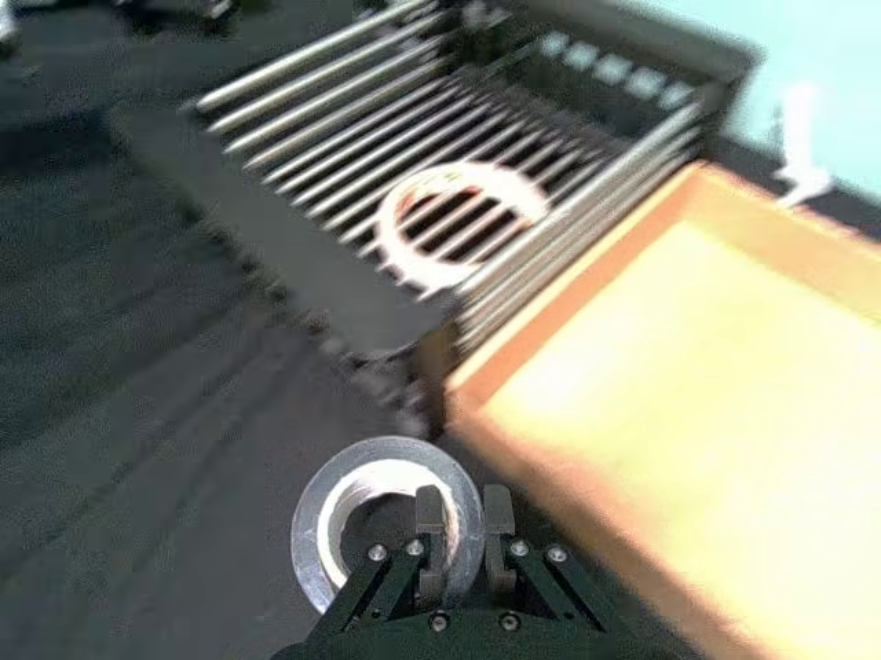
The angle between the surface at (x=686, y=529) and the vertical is 90°.
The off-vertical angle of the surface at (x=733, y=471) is 90°.
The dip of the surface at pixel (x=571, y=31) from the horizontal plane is 89°.
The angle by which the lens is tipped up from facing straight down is 37°.
